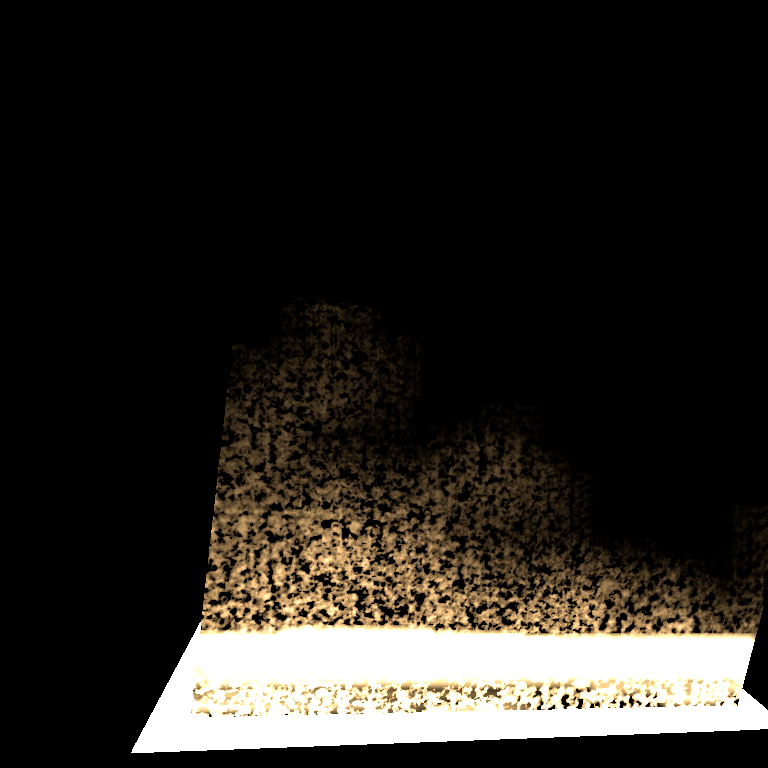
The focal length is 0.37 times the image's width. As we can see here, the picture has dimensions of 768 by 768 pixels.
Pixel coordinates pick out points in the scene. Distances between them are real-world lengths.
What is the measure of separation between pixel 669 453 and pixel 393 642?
2.194 meters

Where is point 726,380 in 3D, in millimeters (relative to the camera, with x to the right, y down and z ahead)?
(2313, -24, 2035)

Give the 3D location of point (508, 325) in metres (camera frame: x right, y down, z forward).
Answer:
(0.740, -0.348, 1.790)

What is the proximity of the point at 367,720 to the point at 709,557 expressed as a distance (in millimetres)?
2594

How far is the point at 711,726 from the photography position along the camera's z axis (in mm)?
2149

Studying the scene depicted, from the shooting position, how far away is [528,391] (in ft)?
6.063

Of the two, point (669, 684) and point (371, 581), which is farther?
point (669, 684)

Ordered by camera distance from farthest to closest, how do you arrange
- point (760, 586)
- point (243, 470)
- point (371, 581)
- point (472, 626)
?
point (760, 586)
point (472, 626)
point (371, 581)
point (243, 470)

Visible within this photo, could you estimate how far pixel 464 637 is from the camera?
6.402ft

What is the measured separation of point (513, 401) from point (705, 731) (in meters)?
2.759

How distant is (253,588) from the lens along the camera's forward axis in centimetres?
173.4

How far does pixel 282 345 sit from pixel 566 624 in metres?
2.602

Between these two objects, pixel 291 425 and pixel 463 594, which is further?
pixel 463 594

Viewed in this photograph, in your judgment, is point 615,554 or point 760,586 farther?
point 760,586

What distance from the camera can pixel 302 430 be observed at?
168.6cm

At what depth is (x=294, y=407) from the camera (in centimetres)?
166.9

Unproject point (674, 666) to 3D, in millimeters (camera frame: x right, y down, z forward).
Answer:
(2131, 2073, 2211)

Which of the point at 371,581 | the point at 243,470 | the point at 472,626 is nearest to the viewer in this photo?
the point at 243,470

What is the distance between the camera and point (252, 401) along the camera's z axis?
64.40 inches

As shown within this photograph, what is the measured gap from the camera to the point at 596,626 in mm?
2083

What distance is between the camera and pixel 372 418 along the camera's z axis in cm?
173.3

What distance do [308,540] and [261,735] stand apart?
1.136 m

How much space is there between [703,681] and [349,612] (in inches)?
109.33
